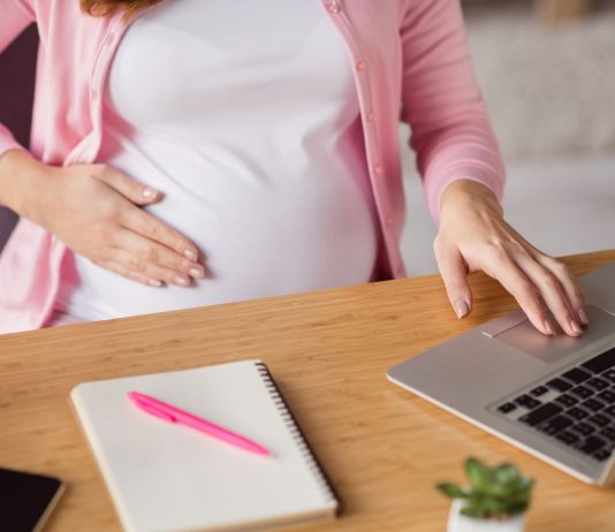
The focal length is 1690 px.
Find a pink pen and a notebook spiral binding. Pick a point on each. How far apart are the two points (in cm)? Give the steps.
Pink pen: pixel (192, 422), depth ≈ 149.9 cm
Notebook spiral binding: pixel (297, 434), depth ≈ 150.1 cm
Offset across the image ≈ 9.4 cm
Depth offset = 150.1 − 149.9 = 0.2 cm
Straight-line distance = √(offset across the image² + depth offset²) = √(9.4² + 0.2²) = 9.4 cm
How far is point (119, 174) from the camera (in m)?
1.97
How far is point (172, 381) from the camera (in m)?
1.57
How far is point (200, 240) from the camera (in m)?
1.96
